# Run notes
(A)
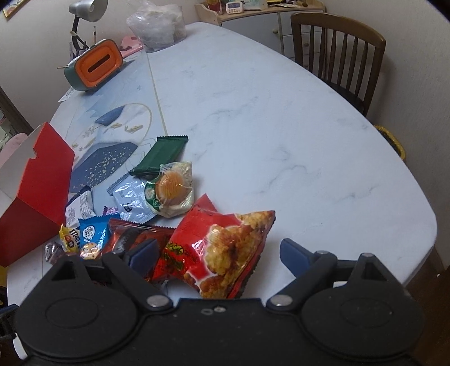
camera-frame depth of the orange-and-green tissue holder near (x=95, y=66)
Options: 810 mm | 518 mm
518 mm
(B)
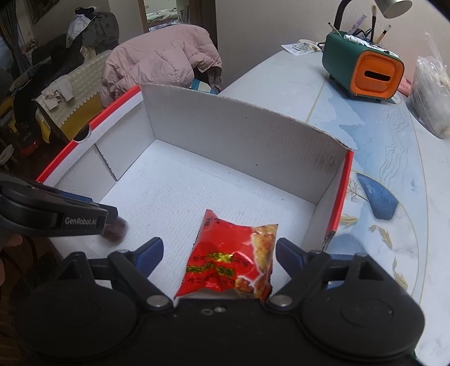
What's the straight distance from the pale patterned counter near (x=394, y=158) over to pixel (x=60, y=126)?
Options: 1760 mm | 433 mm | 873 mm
1760 mm
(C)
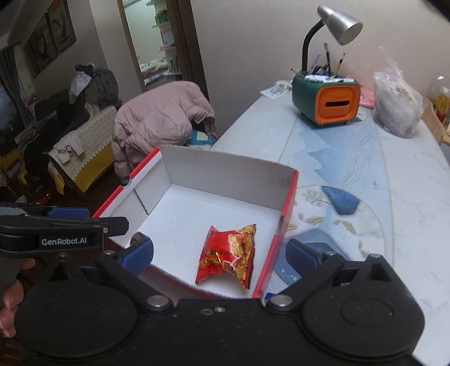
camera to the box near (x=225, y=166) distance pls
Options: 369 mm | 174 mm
369 mm
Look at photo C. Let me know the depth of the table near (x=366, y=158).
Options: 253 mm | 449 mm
449 mm
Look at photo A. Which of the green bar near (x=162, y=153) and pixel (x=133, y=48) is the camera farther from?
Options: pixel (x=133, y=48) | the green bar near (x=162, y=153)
pixel (x=133, y=48)
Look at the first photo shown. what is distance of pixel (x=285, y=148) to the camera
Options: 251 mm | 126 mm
251 mm
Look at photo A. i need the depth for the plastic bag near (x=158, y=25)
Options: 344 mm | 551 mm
551 mm
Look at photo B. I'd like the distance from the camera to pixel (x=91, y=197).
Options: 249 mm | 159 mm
249 mm
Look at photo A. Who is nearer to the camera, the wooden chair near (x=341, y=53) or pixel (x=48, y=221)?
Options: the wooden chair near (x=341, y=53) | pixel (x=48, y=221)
pixel (x=48, y=221)
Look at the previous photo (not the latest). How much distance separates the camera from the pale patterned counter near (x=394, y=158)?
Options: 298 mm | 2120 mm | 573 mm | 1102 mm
298 mm
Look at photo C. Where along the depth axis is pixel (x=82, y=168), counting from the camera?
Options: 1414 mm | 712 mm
1414 mm
